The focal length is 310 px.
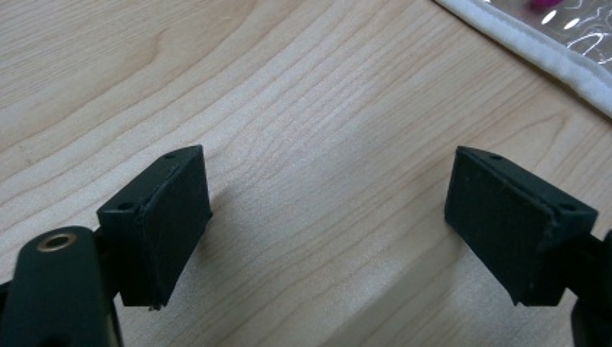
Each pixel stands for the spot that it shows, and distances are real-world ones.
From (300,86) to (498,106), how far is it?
77mm

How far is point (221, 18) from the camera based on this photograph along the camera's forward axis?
13.9 cm

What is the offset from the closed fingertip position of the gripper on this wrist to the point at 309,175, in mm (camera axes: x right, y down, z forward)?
(-3, 5, 2)

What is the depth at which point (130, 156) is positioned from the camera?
11.2cm

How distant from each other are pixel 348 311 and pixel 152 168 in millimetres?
67

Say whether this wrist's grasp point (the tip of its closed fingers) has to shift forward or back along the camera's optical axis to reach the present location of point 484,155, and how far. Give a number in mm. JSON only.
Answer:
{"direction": "back", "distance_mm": 27}

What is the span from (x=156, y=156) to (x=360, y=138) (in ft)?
0.243

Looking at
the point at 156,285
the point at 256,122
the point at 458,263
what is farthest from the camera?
the point at 256,122

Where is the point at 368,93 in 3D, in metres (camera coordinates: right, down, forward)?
(0.025, -0.032, 0.124)

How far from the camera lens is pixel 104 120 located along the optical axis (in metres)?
0.118

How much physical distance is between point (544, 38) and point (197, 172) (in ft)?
0.461

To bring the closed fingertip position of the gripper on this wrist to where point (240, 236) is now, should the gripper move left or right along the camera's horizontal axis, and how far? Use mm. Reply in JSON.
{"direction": "left", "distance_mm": 26}

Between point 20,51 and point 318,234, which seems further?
point 20,51

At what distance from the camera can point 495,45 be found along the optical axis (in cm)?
13.3

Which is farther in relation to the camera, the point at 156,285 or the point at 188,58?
the point at 188,58

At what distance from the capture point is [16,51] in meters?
0.131

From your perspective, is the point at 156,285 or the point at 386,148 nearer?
the point at 156,285

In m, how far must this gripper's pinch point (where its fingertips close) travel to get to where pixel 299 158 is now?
0.008

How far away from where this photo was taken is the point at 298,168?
11.1 cm

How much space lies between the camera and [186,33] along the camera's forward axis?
0.135 metres

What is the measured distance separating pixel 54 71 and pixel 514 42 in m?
0.188

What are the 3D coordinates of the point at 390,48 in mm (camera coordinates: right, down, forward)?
(36, -53, 133)

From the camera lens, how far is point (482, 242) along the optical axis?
7.7cm

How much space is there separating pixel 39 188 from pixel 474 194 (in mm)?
137

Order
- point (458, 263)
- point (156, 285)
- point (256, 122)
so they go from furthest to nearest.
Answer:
1. point (256, 122)
2. point (458, 263)
3. point (156, 285)

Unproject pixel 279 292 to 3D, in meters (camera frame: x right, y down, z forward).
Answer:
(-0.008, 0.036, 0.094)

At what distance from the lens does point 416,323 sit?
0.298 ft
